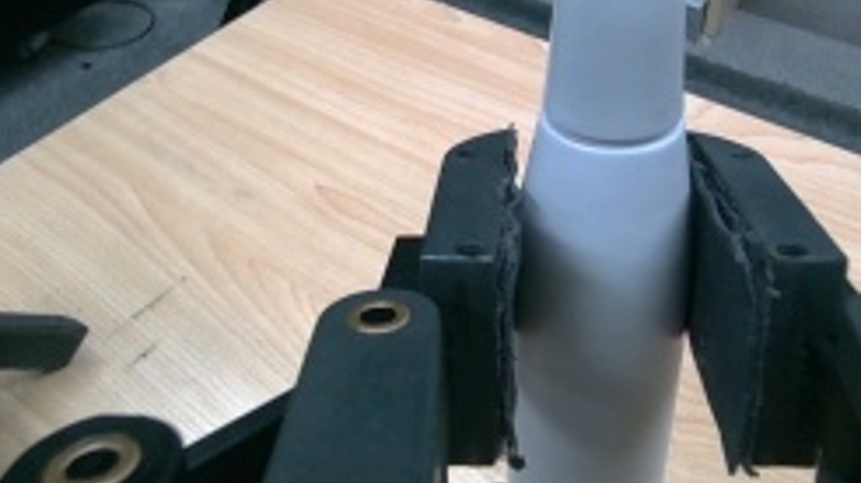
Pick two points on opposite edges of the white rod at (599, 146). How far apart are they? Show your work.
Real size ≈ 1.8 cm
Edges: (533, 143), (683, 150)
Size in pixels = √((683 − 533)² + (150 − 143)²) = 150 px
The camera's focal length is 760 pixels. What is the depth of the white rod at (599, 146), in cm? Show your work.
Depth = focal length × real size ÷ size in pixels = 760 × 1.8 ÷ 150 = 9.1 cm
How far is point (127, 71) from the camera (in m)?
1.45
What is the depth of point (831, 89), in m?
1.40
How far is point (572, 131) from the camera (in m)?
0.09
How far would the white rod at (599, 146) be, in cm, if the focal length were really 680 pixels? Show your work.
Depth = focal length × real size ÷ size in pixels = 680 × 1.8 ÷ 150 = 8.2 cm
